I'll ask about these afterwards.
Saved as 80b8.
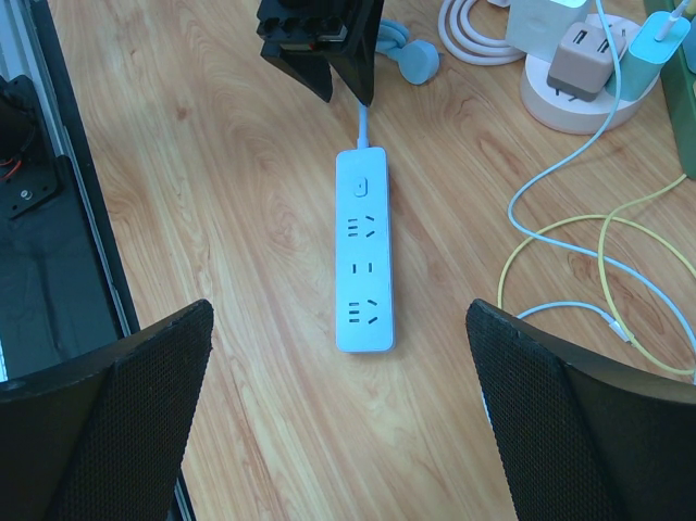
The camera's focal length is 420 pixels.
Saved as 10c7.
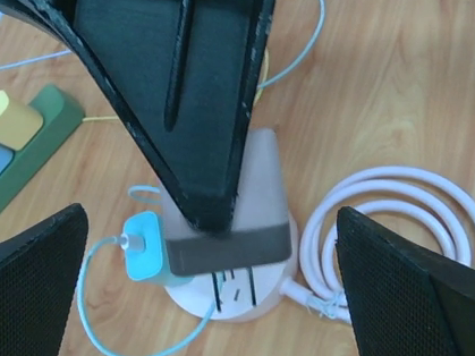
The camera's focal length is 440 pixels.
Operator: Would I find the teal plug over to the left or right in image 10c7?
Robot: left
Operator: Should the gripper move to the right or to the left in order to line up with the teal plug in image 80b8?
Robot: right
